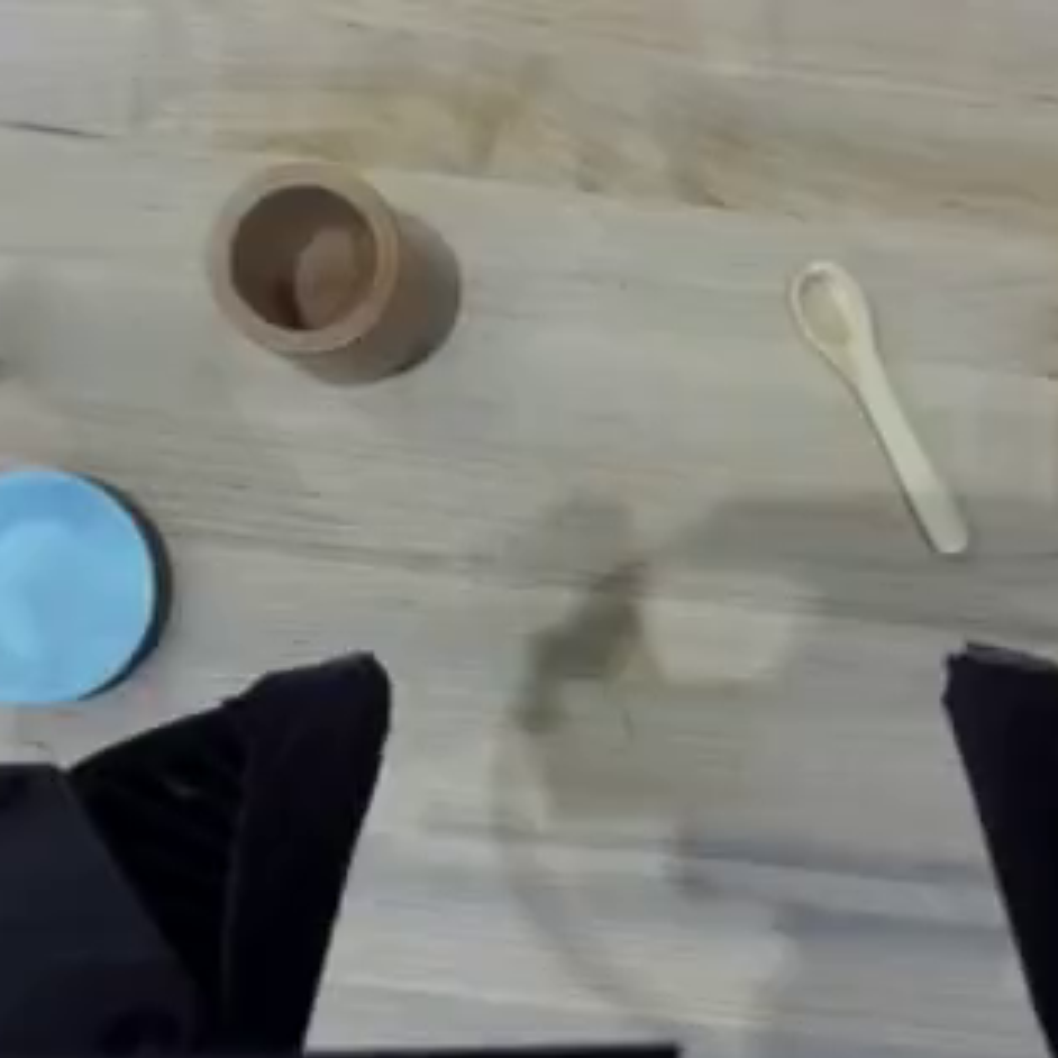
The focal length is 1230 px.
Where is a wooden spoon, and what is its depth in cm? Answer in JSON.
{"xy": [827, 301], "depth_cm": 42.7}
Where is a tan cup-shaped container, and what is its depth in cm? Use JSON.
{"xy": [331, 271], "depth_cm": 41.3}
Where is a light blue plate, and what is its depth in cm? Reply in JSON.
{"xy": [42, 561], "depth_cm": 41.8}
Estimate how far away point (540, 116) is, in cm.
42.5
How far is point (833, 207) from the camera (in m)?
0.428
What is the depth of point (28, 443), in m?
0.423
